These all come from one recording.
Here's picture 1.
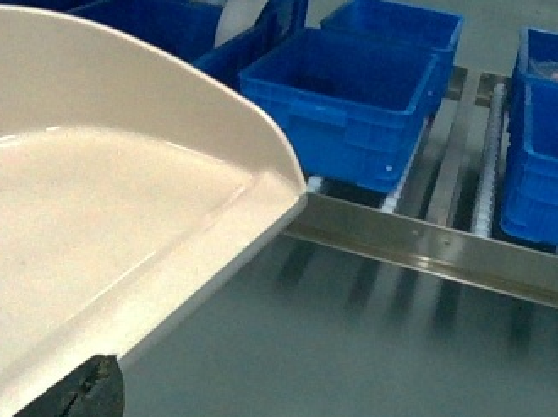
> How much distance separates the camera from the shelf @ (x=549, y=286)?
about 108.7 centimeters
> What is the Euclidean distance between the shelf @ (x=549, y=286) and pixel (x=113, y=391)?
about 110.4 centimeters
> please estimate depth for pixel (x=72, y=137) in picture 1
about 31.6 centimeters
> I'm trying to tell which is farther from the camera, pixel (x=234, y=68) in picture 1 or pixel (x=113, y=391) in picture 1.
pixel (x=234, y=68) in picture 1
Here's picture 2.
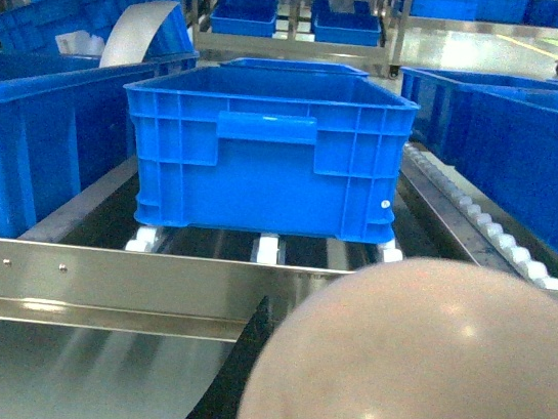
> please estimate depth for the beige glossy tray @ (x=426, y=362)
about 7.1 centimeters
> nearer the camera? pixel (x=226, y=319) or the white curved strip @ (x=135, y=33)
pixel (x=226, y=319)
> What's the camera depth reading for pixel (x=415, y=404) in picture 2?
about 6.6 centimeters
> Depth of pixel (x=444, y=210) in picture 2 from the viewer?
about 55.8 centimeters
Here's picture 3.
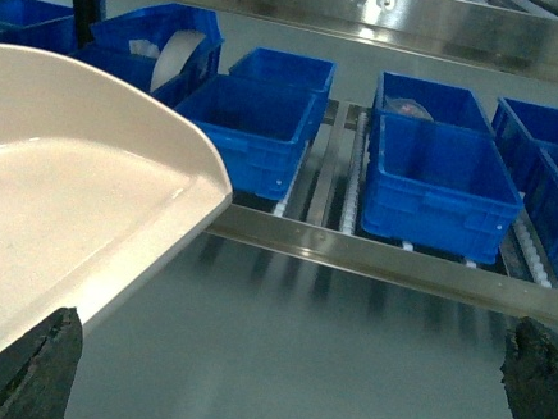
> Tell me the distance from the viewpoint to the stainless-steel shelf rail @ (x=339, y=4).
about 82.9 centimeters
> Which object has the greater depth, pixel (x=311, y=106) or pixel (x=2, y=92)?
pixel (x=311, y=106)
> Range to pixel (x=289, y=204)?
about 133.0 centimeters
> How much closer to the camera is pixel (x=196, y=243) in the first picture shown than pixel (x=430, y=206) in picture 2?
30.7 centimeters
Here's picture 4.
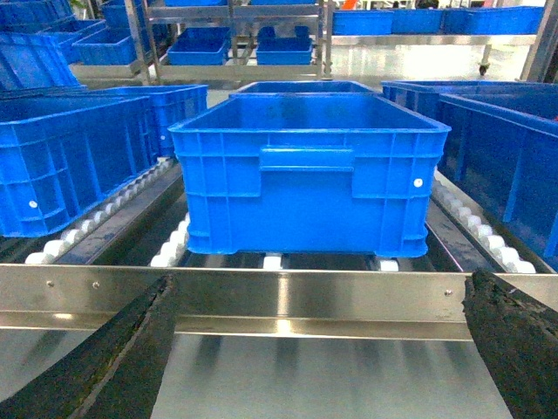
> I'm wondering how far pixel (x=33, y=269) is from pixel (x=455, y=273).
about 47.9 centimeters
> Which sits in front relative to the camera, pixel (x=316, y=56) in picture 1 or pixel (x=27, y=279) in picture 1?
pixel (x=27, y=279) in picture 1
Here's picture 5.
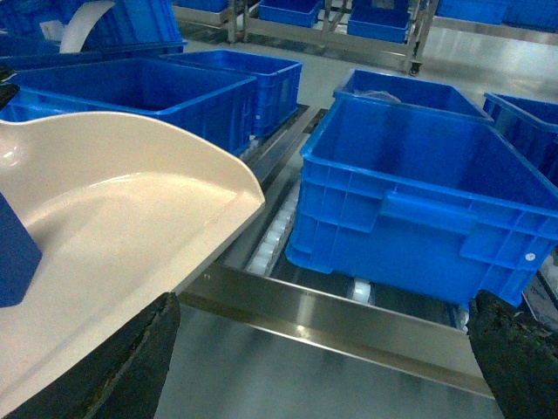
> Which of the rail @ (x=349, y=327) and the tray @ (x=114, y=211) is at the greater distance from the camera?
the rail
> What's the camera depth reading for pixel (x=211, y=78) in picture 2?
about 81.0 centimeters
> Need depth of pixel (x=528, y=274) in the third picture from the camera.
about 120.8 centimeters
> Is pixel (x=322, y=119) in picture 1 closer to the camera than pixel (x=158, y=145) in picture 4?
no
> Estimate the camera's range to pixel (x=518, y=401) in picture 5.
about 7.5 centimeters
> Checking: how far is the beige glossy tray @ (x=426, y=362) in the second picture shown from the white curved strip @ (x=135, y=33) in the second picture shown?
about 81.2 centimeters
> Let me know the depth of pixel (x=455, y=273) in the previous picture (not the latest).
about 37.6 centimeters
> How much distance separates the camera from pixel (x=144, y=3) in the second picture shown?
about 78.5 centimeters
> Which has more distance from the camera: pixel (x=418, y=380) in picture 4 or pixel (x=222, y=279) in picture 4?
pixel (x=418, y=380) in picture 4
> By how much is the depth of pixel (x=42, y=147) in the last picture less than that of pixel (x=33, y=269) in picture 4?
12.2 centimeters
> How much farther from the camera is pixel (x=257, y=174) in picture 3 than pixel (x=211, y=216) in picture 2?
75.7 centimeters
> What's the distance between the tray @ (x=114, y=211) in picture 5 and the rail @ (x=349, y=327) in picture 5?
about 30.4 centimeters
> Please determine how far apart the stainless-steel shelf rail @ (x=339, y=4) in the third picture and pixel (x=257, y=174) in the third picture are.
about 50.0 centimeters
